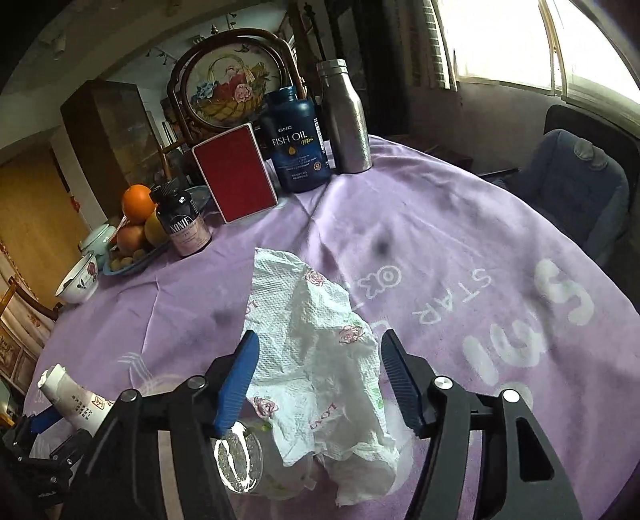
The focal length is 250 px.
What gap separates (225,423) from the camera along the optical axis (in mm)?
65

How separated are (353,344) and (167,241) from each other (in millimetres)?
384

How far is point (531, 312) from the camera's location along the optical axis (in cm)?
13.8

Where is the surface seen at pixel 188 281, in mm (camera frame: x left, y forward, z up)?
(172, 284, -12)

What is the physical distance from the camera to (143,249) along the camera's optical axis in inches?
14.27

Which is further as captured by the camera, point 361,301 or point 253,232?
point 253,232

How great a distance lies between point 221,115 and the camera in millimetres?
385

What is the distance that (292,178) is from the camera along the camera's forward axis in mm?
381

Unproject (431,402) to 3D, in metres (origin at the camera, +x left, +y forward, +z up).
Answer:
(-0.036, 0.068, -0.043)

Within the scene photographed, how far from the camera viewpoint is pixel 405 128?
1397mm

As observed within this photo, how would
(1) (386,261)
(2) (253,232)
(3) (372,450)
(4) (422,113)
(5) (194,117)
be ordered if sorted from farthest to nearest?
1. (4) (422,113)
2. (5) (194,117)
3. (2) (253,232)
4. (1) (386,261)
5. (3) (372,450)

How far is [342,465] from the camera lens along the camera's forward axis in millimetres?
108

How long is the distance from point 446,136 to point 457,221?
125.4 cm

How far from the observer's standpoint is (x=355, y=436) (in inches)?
4.18

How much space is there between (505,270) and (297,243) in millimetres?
223

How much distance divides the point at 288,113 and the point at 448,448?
0.403 m

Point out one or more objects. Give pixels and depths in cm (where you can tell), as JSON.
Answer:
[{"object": "dark pill jar", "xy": [184, 223], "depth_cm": 30.8}, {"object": "blue cushioned chair", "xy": [576, 187]}, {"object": "red box", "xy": [234, 171], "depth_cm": 33.6}, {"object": "rose-printed paper towel", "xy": [315, 360], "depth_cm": 13.3}, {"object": "clear plastic cup", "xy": [256, 464]}, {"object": "fish oil bottle", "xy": [298, 140], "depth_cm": 33.9}]
